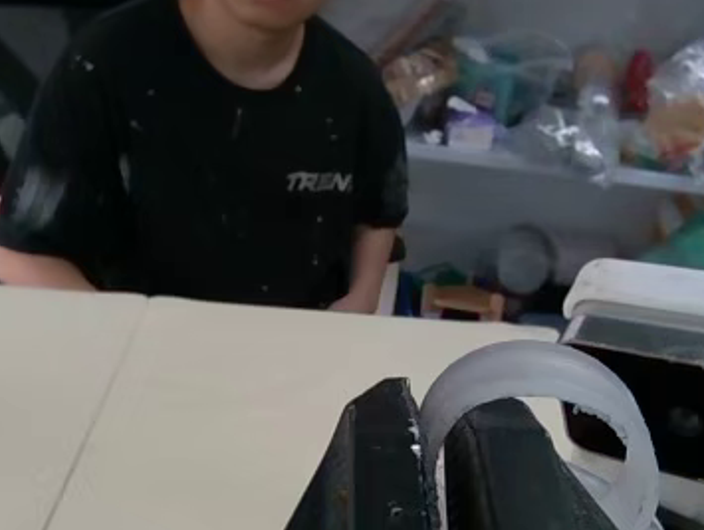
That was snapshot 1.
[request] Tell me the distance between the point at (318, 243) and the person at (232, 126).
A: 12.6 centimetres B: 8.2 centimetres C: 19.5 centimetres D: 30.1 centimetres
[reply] C: 19.5 centimetres
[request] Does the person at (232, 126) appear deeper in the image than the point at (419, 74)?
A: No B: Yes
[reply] A: No
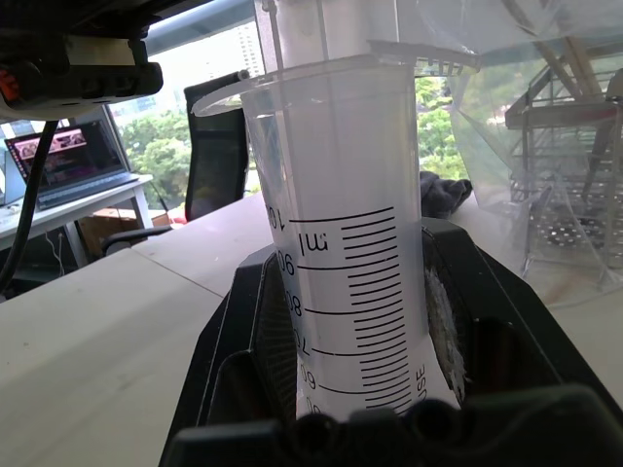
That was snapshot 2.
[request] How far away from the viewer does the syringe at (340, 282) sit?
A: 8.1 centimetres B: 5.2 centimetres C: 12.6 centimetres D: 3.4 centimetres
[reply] A: 8.1 centimetres
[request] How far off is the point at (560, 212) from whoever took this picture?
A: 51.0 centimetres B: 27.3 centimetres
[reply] B: 27.3 centimetres
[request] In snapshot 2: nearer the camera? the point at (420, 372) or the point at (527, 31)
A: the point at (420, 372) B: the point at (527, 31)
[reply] A: the point at (420, 372)
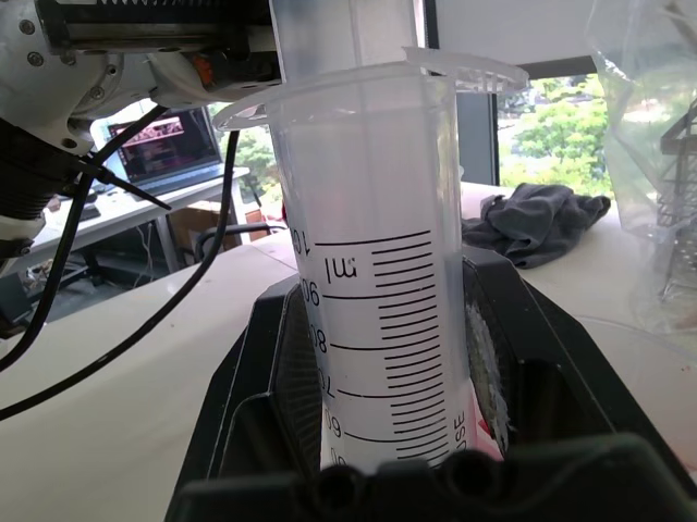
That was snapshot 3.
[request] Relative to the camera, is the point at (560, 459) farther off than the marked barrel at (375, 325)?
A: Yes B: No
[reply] B: No
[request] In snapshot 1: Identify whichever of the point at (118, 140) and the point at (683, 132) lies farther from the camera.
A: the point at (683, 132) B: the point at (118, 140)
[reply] A: the point at (683, 132)
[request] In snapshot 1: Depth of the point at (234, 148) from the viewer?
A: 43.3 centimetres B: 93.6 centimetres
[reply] B: 93.6 centimetres
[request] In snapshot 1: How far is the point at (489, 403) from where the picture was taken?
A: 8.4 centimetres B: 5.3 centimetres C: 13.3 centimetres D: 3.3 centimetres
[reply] A: 8.4 centimetres
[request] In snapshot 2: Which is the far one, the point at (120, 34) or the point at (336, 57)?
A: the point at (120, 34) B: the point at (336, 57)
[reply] A: the point at (120, 34)
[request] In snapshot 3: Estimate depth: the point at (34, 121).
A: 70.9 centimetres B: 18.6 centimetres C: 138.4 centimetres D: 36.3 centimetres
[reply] B: 18.6 centimetres
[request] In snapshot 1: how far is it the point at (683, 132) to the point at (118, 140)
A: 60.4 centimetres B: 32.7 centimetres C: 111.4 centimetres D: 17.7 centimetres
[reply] C: 111.4 centimetres
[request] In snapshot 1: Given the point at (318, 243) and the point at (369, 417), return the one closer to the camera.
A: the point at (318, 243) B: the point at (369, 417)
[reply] B: the point at (369, 417)
